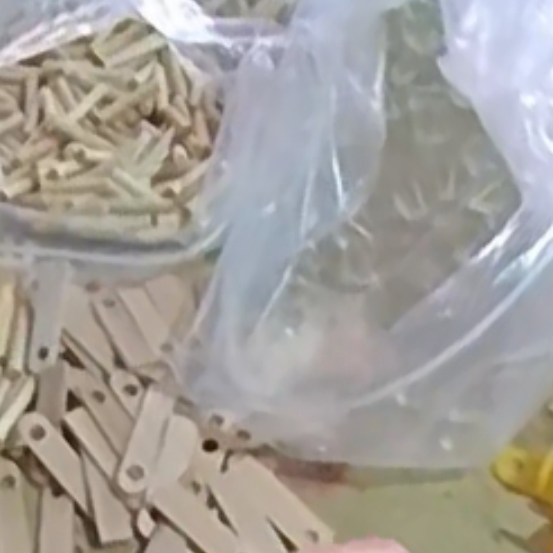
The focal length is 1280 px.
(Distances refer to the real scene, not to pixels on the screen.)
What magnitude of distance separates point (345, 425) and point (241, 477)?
0.04 meters

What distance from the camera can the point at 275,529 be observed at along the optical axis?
365 mm

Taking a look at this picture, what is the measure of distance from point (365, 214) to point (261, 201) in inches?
1.67

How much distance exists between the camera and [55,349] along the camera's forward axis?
411mm

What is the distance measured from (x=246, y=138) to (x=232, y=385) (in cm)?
10.3

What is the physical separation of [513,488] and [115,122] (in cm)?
21.7

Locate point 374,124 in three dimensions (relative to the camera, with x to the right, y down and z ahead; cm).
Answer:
(3.5, -5.5, 46.5)

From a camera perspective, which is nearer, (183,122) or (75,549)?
(75,549)

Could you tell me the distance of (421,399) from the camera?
393 mm

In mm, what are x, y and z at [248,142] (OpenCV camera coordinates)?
(-10, -48, 459)

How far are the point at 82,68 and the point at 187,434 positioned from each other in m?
0.20

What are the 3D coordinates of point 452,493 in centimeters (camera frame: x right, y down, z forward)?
(5.2, 6.4, 38.2)

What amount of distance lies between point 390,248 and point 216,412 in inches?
4.13

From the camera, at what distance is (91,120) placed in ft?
1.63

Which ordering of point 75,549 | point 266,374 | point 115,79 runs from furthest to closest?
point 115,79 → point 266,374 → point 75,549

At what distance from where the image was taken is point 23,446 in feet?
1.28

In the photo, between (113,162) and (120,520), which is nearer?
(120,520)

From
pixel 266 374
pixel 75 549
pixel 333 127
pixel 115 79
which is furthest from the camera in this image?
pixel 115 79

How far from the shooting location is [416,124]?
501 mm

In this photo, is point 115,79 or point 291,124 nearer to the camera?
point 291,124

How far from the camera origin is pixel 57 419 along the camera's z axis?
0.39m

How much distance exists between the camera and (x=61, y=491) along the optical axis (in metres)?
0.38

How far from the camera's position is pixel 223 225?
17.42 inches
